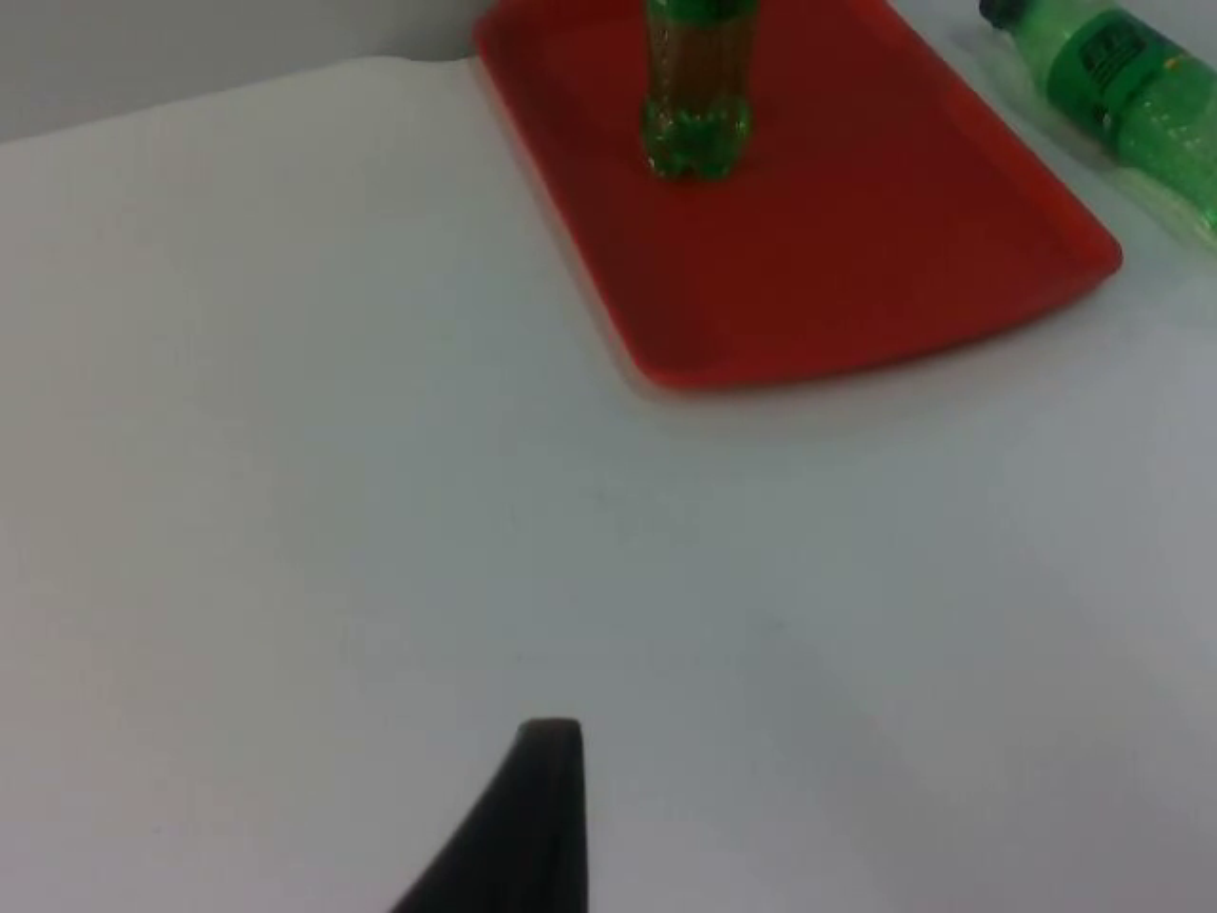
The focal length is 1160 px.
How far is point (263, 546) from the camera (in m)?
0.49
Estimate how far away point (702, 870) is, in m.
0.40
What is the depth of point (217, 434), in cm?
52.6
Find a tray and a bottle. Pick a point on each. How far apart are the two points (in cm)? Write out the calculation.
Tray: pixel (885, 227), depth ≈ 61.6 cm
Bottle: pixel (695, 113), depth ≈ 61.3 cm
Difference in the image plane ≈ 11.6 cm
Depth difference = 61.6 - 61.3 = 0.3 cm
Distance = √(difference in the image plane² + depth difference²) = √(11.6² + 0.3²) = 11.6 cm
